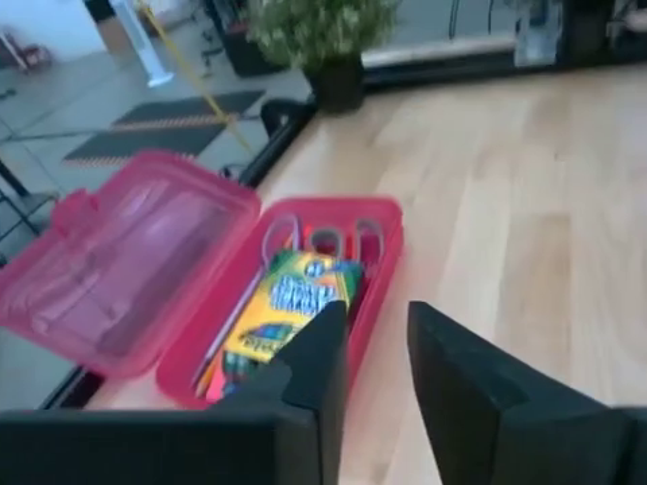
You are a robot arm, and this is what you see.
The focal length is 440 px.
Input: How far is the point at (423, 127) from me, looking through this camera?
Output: 53.6 cm
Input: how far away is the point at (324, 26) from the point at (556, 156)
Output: 29.4 cm
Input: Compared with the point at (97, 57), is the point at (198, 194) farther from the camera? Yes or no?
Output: No
